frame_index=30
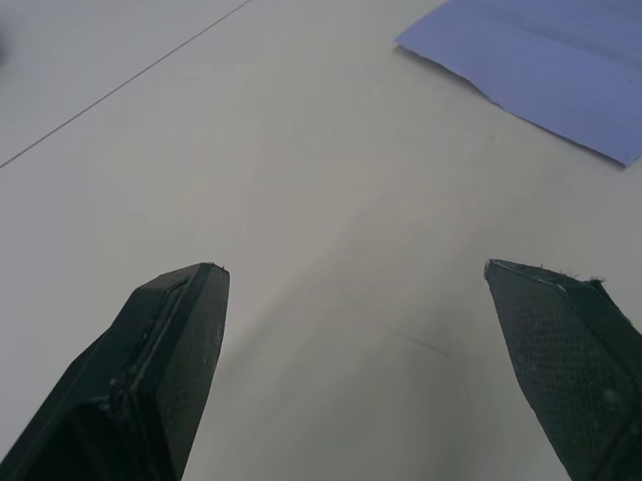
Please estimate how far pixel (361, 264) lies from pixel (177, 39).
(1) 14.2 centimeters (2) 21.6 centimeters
2

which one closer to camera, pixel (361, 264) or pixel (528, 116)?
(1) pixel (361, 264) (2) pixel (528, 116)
1

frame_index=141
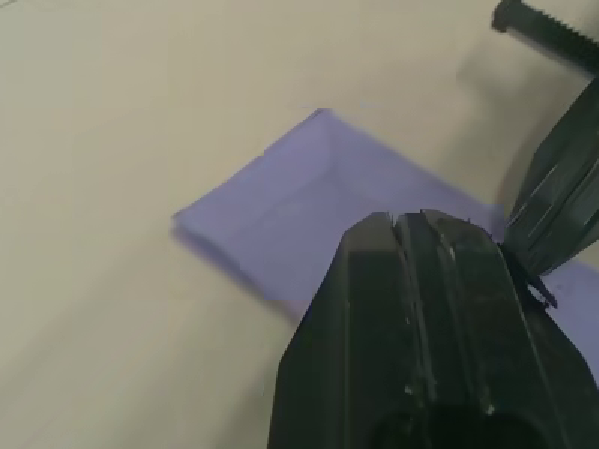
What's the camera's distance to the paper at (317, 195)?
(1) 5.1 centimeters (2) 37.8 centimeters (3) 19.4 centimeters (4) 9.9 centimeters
3

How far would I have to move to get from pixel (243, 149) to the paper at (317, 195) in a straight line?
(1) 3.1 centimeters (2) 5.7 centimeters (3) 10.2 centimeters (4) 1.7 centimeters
1

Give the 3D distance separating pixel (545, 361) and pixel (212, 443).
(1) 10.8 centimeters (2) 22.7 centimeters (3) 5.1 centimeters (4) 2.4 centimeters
1

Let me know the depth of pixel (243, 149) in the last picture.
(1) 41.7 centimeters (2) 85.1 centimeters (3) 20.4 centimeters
3

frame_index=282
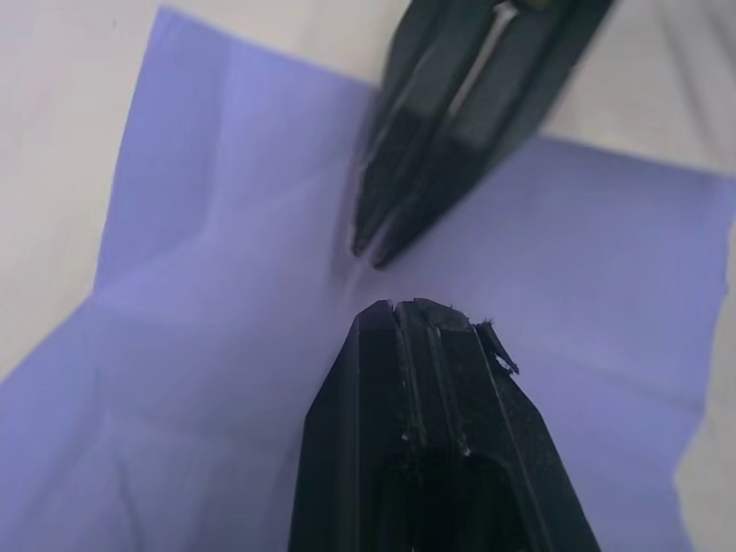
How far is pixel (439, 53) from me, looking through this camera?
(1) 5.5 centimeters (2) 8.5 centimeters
2

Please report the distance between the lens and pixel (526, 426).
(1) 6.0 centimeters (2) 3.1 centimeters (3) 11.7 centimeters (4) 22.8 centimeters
1

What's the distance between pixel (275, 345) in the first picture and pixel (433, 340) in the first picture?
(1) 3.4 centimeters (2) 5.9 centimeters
2

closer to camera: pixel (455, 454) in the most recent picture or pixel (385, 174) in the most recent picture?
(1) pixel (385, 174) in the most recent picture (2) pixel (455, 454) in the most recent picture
2

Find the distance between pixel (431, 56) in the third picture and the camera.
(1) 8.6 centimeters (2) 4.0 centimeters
1

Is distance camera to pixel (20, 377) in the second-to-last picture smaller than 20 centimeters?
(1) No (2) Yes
2

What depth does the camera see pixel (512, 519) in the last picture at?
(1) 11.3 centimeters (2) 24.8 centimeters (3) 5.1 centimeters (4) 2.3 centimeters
3

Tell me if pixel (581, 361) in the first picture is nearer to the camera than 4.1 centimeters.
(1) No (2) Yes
1

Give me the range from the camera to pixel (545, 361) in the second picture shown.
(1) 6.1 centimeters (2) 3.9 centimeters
1

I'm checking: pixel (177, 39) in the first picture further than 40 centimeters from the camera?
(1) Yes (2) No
2

